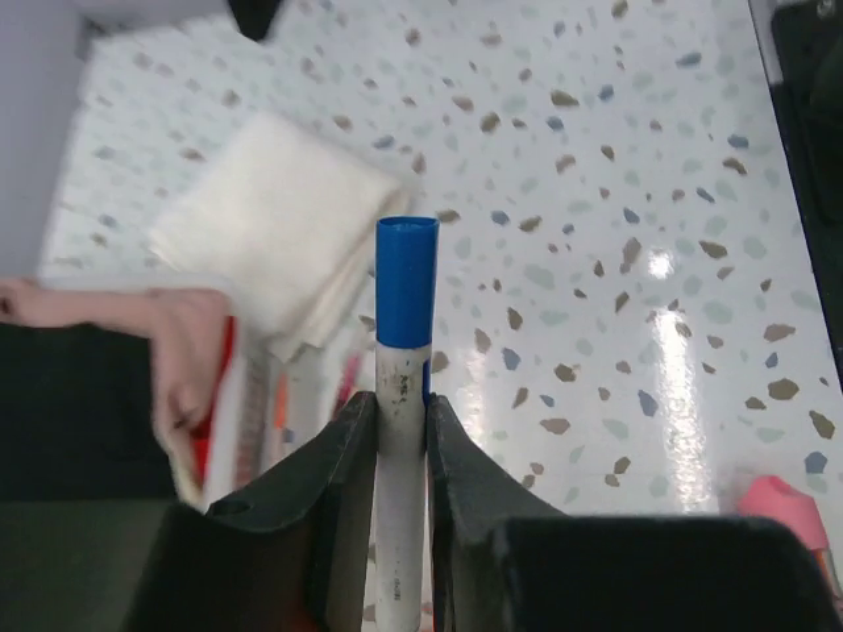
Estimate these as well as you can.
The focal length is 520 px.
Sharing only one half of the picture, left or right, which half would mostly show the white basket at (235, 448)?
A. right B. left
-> B. left
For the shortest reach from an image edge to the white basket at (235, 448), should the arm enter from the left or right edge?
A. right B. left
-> B. left
